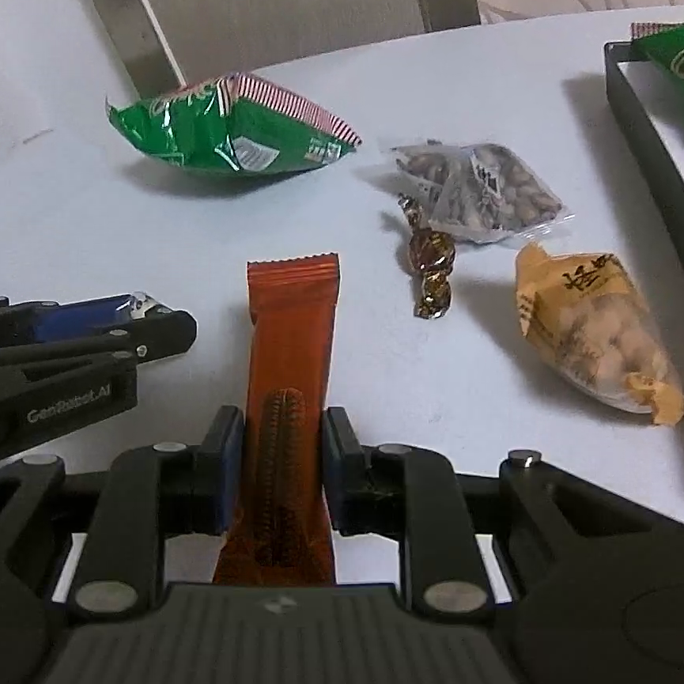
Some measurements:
**Tell me the distance from the viewpoint to the green snack bag at (237, 124). Reply in plain English.**
The green snack bag at (237, 124) has a depth from the camera of 31.1 cm.

**Width across the green snack bag at (237, 124), please. Reply in plain English.**
The breadth of the green snack bag at (237, 124) is about 5.7 cm.

**How much length does the green snack bag at (237, 124) have? Reply in plain English.**
Taking its longest dimension, the green snack bag at (237, 124) measures about 14.7 cm.

**Please identify which of the long orange-red snack bar at (281, 531) and the tan packet at (584, 317) is nearest the camera. Reply in plain English.**
Comparing how far the long orange-red snack bar at (281, 531) and the tan packet at (584, 317) are from the camera, the nearer is the long orange-red snack bar.

